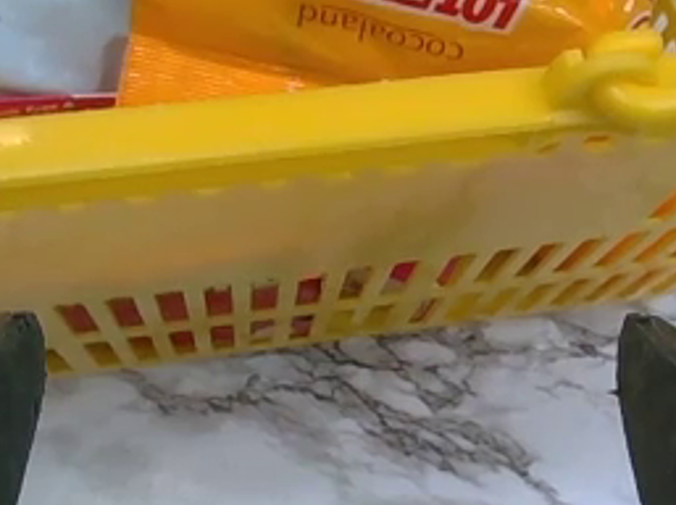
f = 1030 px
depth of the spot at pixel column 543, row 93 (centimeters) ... 20
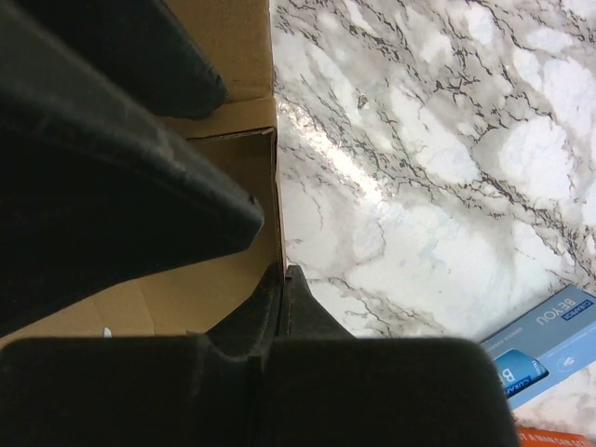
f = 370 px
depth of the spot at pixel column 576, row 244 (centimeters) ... 25
